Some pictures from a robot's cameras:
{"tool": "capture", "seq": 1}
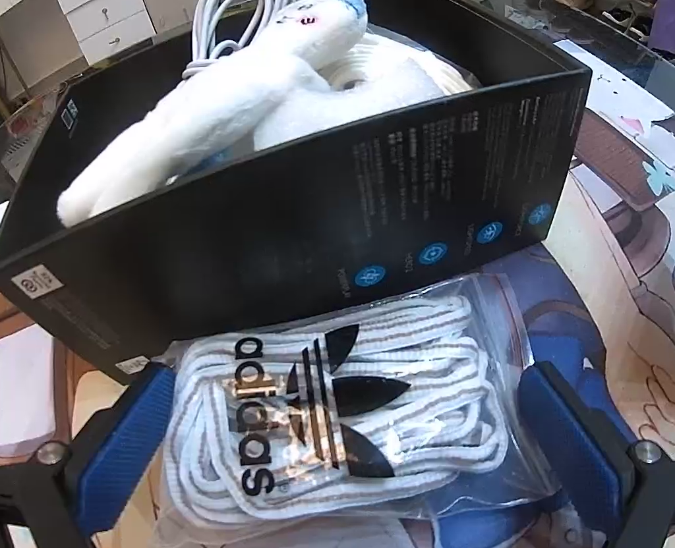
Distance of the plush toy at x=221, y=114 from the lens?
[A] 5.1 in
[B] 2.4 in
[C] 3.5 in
[C]
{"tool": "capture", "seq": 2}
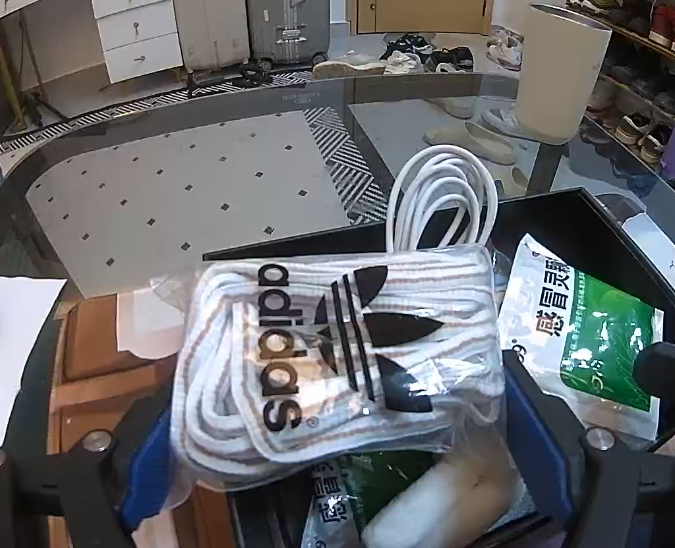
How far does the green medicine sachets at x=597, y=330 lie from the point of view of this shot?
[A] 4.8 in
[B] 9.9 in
[A]
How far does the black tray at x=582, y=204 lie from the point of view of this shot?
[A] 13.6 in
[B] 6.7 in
[B]
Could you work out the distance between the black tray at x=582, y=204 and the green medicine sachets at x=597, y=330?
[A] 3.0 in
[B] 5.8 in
[A]
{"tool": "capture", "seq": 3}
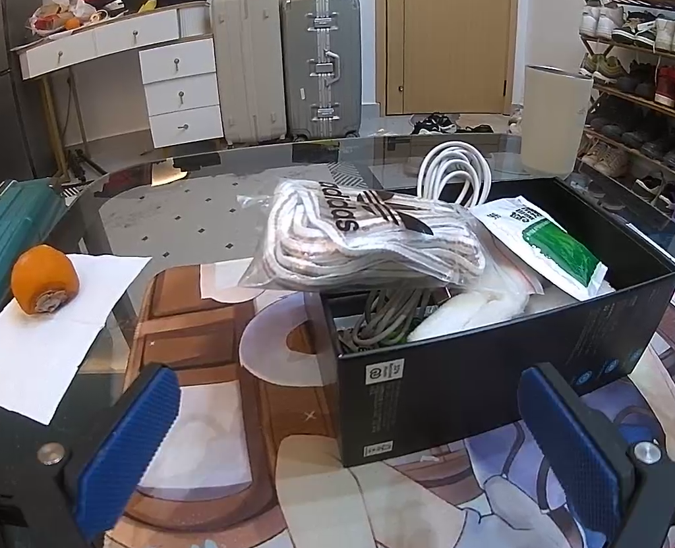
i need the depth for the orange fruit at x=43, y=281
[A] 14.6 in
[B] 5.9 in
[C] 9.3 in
[C]
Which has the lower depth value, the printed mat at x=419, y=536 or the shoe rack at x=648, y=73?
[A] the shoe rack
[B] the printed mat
[B]
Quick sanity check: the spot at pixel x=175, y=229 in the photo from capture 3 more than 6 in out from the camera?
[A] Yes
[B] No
[A]
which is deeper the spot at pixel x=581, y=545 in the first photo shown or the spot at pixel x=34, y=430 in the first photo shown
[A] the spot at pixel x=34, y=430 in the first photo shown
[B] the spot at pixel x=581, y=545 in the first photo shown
[A]
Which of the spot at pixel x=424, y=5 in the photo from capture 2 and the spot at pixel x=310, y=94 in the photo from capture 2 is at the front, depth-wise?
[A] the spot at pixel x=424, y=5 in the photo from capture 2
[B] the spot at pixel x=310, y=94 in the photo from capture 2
[B]
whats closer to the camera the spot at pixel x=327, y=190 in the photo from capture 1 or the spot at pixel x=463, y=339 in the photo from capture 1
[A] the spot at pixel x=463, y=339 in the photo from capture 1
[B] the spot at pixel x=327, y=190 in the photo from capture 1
[B]
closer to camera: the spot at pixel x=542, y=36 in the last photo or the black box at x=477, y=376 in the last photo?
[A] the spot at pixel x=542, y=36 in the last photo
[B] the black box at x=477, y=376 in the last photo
[B]
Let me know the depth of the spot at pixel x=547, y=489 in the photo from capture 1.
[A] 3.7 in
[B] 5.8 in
[A]
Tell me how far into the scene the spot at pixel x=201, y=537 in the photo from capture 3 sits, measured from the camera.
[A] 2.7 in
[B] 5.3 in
[B]
